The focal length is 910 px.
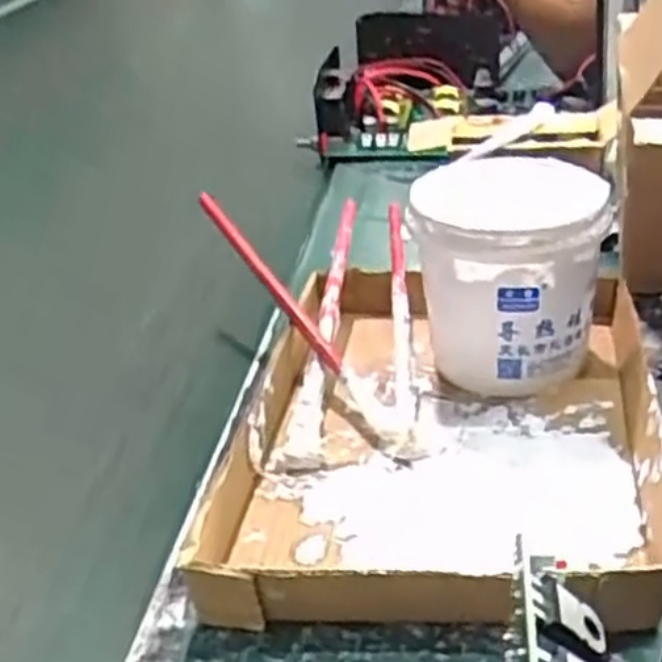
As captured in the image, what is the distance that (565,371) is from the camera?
1.880 feet

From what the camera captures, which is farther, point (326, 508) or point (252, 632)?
point (326, 508)

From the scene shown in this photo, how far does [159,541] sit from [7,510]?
38.1 cm

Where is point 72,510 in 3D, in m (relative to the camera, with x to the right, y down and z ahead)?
(-0.570, 0.412, 2.202)

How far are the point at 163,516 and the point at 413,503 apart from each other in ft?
5.780

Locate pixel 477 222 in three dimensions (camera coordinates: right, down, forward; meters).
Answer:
(0.103, -0.075, 0.634)

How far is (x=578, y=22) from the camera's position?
46.85 inches

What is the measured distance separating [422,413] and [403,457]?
4.7 centimetres

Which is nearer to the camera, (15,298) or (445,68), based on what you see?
(445,68)

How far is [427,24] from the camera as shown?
1.184 m

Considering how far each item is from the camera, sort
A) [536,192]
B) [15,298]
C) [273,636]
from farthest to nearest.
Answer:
[15,298], [536,192], [273,636]

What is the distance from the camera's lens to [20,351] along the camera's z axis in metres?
2.265

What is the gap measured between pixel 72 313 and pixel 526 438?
1.771m

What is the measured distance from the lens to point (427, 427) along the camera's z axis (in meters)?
0.553

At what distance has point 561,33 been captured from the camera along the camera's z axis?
122.1 cm

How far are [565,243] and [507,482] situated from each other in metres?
0.140

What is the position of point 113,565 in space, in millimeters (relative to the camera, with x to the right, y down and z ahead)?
(-479, 536, 2173)

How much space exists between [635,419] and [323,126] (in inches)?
23.00

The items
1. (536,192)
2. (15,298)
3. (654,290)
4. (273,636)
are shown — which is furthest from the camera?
(15,298)

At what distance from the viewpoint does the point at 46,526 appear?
2.216 metres

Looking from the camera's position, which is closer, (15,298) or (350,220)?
(350,220)

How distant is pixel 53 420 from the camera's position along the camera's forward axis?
2.228 meters

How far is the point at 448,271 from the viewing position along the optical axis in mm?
547
